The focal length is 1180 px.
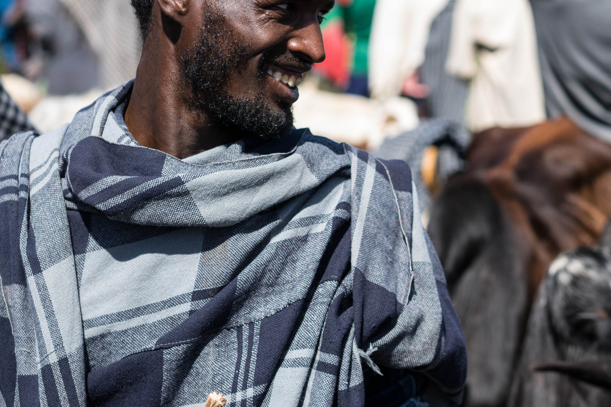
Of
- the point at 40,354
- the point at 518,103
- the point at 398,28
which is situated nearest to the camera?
the point at 40,354

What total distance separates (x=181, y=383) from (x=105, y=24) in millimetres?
7476

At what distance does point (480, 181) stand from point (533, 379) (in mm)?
709

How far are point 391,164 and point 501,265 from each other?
5.48 feet

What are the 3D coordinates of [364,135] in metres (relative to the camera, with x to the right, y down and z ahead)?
(0.28, -0.33, 5.66)

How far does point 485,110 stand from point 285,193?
3.75m

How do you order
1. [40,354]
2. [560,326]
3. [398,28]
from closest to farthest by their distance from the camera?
[40,354] < [560,326] < [398,28]

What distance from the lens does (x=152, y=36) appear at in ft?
6.27

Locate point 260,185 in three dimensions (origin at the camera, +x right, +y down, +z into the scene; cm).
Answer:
(-7, -3, 180)

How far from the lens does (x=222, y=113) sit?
1.85m

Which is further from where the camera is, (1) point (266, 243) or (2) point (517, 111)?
(2) point (517, 111)

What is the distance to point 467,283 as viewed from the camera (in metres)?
3.63

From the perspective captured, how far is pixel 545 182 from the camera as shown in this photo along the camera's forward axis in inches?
161

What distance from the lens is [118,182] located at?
178 centimetres

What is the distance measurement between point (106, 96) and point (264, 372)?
0.55 m

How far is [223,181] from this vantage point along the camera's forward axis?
1.78m

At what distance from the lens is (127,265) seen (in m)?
1.83

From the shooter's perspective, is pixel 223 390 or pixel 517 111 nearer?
pixel 223 390

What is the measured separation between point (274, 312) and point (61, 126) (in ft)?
1.64

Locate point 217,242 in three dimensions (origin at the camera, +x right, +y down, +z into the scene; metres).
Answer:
(-0.13, 0.06, 1.82)

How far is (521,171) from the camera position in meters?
4.10

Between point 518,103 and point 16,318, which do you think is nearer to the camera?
point 16,318

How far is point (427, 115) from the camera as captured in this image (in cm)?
663
